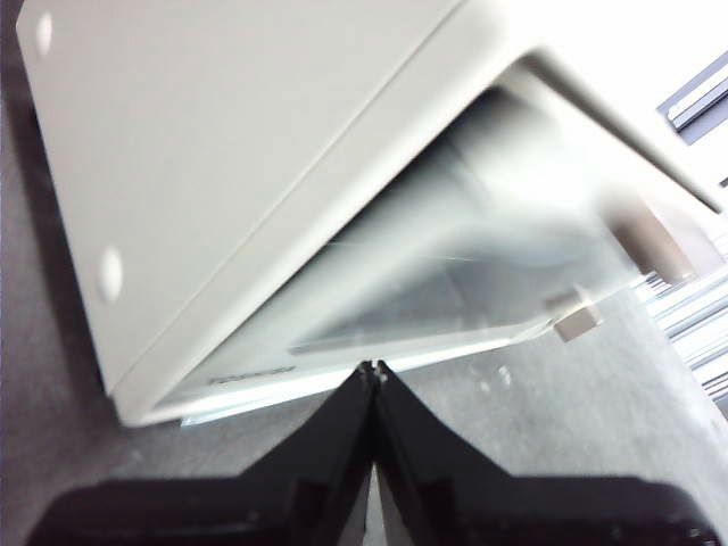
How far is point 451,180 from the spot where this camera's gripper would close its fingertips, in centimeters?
5.7

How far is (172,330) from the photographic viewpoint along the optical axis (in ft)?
0.496

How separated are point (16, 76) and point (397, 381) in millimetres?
306

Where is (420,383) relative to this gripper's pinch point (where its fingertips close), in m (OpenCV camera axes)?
(0.034, 0.051, 0.252)

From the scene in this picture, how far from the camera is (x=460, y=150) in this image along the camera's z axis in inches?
4.69

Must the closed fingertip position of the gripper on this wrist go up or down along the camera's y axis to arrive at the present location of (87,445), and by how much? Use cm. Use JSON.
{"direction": "down", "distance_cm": 3.9}

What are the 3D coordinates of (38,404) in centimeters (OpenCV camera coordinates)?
(-13.2, 5.2, 20.5)

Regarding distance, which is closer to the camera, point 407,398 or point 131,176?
point 407,398

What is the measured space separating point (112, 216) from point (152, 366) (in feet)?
0.177

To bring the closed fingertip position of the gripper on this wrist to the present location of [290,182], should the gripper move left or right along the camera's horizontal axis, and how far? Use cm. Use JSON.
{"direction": "left", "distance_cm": 2.0}

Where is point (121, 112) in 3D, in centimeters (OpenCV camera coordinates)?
(-8.2, -5.3, 17.0)

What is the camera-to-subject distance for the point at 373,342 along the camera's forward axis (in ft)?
0.823

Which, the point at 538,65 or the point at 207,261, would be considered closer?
the point at 538,65

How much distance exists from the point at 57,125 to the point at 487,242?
0.572ft

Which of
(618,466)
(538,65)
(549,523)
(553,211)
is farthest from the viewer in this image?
(618,466)

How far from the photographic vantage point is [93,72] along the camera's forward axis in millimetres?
185

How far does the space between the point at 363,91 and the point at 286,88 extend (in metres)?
0.024

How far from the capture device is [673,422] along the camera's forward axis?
672 millimetres

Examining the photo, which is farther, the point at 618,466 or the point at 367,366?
the point at 618,466

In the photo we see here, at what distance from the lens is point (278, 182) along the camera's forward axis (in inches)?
4.77

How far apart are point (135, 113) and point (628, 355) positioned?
722mm

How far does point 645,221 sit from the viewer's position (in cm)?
20.0

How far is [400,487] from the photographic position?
0.085 meters

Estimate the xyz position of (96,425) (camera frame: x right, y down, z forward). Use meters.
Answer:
(-0.114, 0.063, 0.214)

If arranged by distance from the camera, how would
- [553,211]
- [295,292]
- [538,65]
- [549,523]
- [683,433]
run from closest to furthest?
[549,523] → [538,65] → [295,292] → [553,211] → [683,433]

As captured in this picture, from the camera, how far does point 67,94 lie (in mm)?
200

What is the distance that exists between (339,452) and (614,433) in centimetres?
53.8
